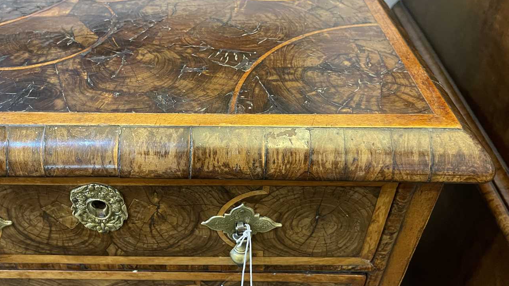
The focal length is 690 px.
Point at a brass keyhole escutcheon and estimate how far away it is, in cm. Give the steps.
Position in the image: (99, 207)
Edges: (71, 193), (124, 220)
Size in the image = sqrt((124 - 71)^2 + (220 - 193)^2) = 59 px
Physical size: about 4.8 cm
Distance = focal length * physical size / size in the image = 690 * 4.8 / 59 = 56.1 cm
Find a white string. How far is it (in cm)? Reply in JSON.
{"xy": [242, 278], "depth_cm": 57.1}
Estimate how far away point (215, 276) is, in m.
0.614
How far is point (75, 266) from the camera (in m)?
0.606
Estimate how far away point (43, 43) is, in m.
0.607
